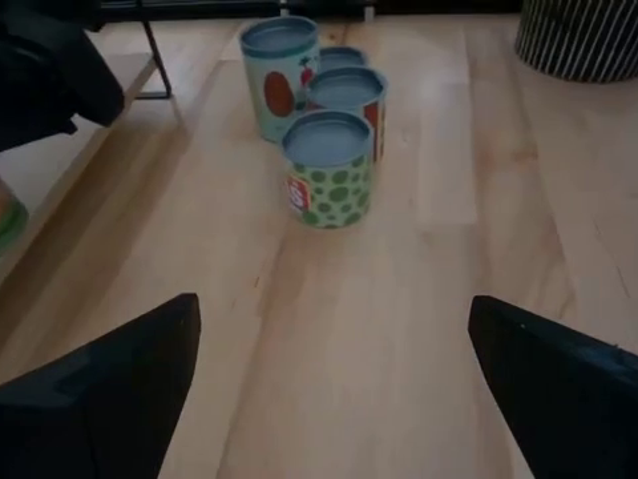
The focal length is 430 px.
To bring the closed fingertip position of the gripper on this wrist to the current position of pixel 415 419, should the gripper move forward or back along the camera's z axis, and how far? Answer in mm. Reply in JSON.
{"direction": "forward", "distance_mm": 115}

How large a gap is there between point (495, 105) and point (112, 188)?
35.5cm

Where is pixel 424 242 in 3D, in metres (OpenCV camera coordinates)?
(0.074, 0.002, 0.304)

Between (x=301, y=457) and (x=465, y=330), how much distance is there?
0.390ft

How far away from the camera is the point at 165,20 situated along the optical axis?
1.952 feet

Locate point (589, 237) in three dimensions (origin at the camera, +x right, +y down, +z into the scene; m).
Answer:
(0.185, -0.001, 0.299)

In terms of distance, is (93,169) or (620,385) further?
(93,169)

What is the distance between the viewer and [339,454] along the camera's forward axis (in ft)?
0.708

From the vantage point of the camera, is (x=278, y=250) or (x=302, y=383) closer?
(x=302, y=383)

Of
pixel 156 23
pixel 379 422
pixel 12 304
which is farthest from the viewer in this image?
pixel 156 23

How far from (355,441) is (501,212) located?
0.196 metres

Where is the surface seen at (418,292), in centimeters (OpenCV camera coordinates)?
(6.3, 3.4, 27.7)

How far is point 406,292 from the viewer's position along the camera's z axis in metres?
0.278

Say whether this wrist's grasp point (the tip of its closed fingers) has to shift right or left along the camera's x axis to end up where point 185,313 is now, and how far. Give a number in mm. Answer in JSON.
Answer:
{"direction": "left", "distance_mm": 35}

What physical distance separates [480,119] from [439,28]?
19.1cm

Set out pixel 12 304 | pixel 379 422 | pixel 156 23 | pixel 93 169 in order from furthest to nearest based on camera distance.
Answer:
pixel 156 23, pixel 93 169, pixel 12 304, pixel 379 422

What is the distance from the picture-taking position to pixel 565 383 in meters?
0.076

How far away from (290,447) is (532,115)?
1.150ft

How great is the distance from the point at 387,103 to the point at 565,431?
1.267ft

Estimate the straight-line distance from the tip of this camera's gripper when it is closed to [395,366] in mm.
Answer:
150

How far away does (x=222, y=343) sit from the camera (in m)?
0.260

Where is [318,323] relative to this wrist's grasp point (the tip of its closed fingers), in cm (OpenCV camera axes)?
(-0.7, 3.2, 15.7)

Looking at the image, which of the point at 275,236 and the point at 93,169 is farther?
the point at 93,169

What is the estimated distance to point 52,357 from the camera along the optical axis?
0.260 metres

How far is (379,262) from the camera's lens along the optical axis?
295mm

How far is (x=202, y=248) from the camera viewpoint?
0.313 m

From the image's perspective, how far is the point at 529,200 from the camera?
1.069 ft
